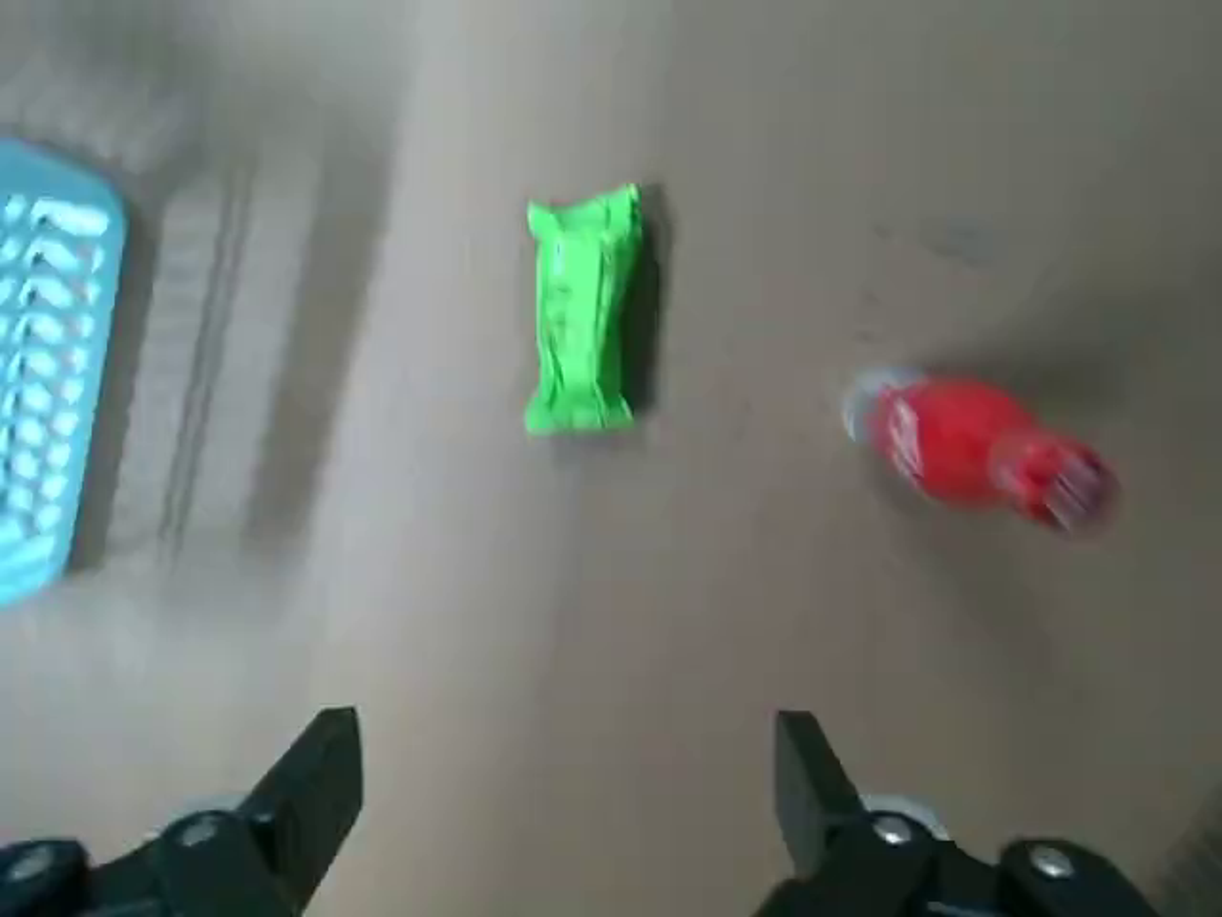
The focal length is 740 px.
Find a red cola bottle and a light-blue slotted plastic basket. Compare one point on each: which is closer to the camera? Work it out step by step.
Red cola bottle: at (965, 444), depth ≈ 27.8 cm
Light-blue slotted plastic basket: at (50, 362), depth ≈ 38.6 cm
Comparison: 27.8 < 38.6
Closer: red cola bottle
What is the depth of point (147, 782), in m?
0.489
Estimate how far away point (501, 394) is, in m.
0.427
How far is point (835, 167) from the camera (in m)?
0.392
